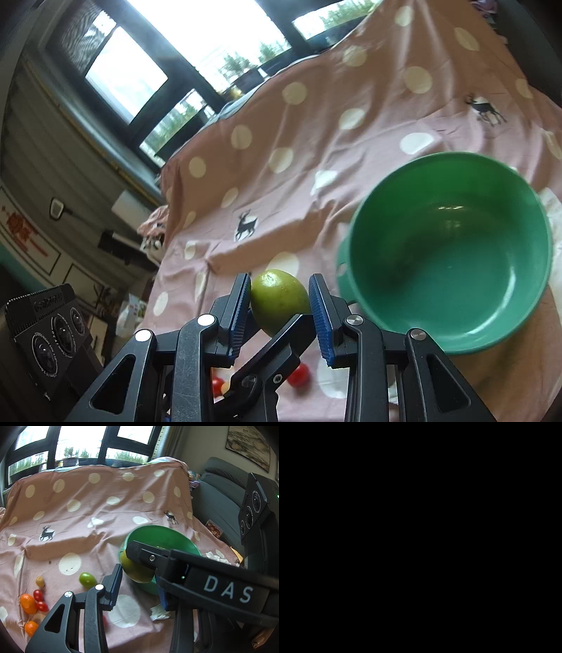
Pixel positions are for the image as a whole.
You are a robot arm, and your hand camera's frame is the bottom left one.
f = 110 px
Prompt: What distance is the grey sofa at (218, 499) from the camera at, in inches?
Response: around 23.9 in

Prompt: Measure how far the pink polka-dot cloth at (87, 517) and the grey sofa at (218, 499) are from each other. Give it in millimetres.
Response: around 863 mm

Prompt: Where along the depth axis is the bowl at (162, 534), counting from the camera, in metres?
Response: around 0.338 m

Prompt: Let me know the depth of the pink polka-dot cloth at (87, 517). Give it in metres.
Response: around 0.403 m

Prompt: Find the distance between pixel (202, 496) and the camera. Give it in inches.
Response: around 26.4 in

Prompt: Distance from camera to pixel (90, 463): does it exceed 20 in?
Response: yes

